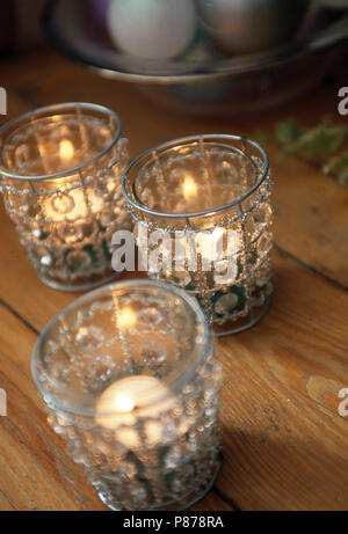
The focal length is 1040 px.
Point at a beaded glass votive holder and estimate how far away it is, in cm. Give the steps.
Pixel: (133, 394)
Opposite edges: (106, 287), (166, 507)
Size in the image = sqrt((166 - 106)^2 + (507 - 287)^2) = 228 px
Real size ≈ 10.1 cm
Depth = focal length * real size / size in the image = 1040 * 10.1 / 228 = 46.1 cm
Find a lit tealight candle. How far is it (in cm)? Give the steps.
Pixel: (135, 408)
Opposite edges: (101, 425), (169, 390)
Size in the image = sqrt((169 - 101)^2 + (425 - 390)^2) = 76 px
Real size ≈ 3.2 cm
Depth = focal length * real size / size in the image = 1040 * 3.2 / 76 = 43.8 cm
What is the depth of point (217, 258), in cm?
53.2
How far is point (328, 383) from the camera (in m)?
0.517
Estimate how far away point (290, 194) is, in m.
0.652
